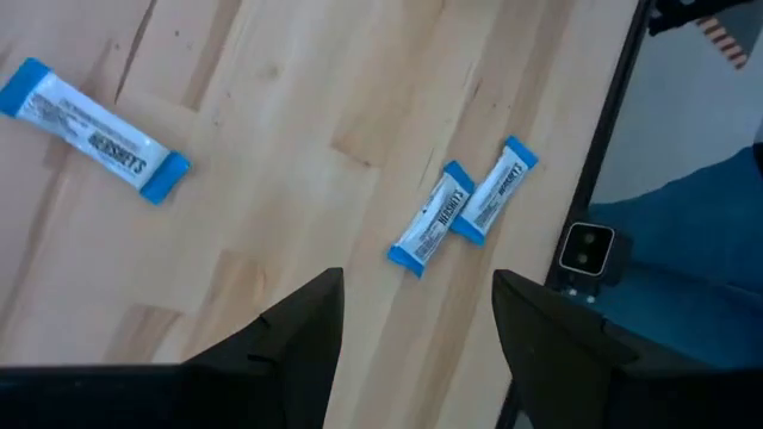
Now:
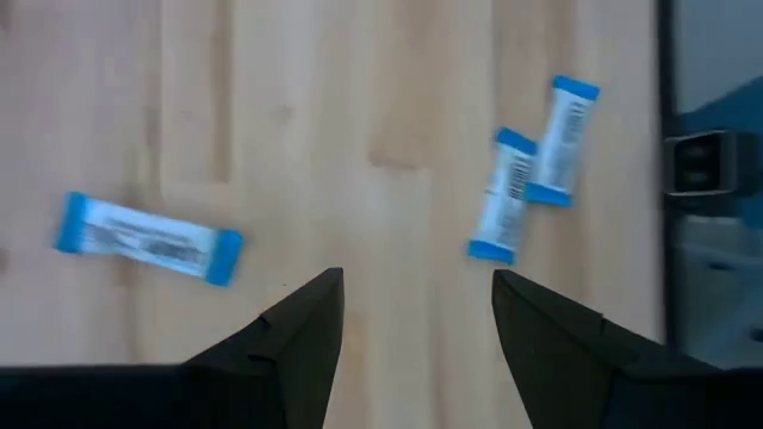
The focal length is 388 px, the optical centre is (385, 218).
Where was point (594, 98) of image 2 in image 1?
[531, 166]
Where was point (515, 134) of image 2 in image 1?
[461, 170]
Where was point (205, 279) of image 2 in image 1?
[139, 191]
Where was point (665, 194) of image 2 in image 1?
[556, 264]
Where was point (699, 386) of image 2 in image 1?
on the gripper
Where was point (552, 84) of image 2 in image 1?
[505, 141]
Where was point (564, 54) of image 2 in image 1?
[522, 121]
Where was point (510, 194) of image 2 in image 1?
[439, 218]
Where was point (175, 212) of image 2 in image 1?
[133, 119]
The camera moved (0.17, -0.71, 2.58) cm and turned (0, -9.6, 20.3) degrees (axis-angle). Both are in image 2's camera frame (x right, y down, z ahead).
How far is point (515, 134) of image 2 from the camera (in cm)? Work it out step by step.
Match in image 1: (461, 170)
Lens distortion: small
With the camera's turn undone = (461, 170) rotated by (0, 9.6, -20.3) degrees = (507, 132)
Disparity in x = 507 - 515 = -8 px, too small to triangulate
Depth ≈ 27.4 cm
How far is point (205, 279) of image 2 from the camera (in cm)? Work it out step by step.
Match in image 1: (139, 191)
Lens distortion: small
With the camera's turn undone = (139, 191) rotated by (0, 9.6, -20.3) degrees = (226, 262)
Disparity in x = 226 - 205 = 21 px
Pixels from centre = 226 - 385 = -159 px
Depth = (focal length × move right - pixels from centre × move ahead) / disparity = (388 × 0.17 - (-159) × 2.58) / 21 = (65.96 - (-410.22)) / 21 = 476.18 / 21 = 22.7 cm
